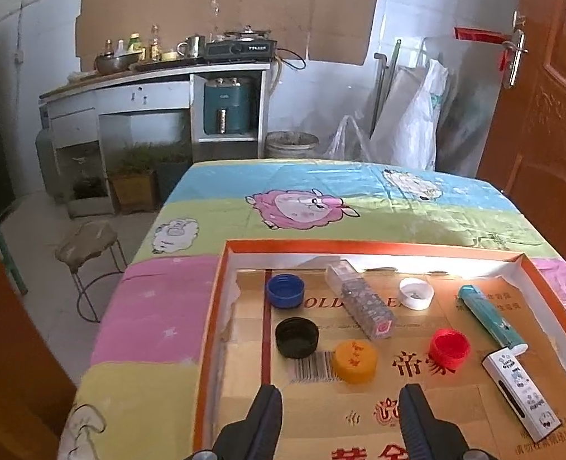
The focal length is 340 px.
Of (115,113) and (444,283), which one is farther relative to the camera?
(115,113)

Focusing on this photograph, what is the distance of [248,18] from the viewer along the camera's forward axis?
169.0 cm

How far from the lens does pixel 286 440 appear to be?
16.9 centimetres

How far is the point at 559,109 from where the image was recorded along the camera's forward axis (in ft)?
1.95

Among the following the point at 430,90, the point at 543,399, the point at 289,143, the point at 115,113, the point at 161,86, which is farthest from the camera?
the point at 289,143

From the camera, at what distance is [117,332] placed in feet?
0.80

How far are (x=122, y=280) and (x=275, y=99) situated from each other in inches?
69.46

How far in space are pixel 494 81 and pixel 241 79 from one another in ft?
3.69

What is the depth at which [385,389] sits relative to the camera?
0.640ft

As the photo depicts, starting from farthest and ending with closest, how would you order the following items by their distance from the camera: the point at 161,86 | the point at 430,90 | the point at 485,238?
the point at 161,86, the point at 430,90, the point at 485,238

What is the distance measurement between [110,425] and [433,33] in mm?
2254

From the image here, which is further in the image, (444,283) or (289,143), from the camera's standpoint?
(289,143)

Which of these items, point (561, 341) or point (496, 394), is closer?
point (496, 394)

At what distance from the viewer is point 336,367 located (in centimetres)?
20.4

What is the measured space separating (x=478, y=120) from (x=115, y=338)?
1555 mm

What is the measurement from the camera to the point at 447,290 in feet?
0.94

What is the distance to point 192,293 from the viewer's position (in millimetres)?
283

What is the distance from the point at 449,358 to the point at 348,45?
1.97m

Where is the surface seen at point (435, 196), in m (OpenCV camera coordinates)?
(0.225, -0.058, 0.479)

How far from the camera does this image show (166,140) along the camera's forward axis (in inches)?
71.86

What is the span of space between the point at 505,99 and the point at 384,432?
39.95 inches

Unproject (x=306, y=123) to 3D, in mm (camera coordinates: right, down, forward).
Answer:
(120, -639, 1972)

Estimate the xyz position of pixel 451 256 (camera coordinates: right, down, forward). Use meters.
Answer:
(0.159, 0.021, 0.298)
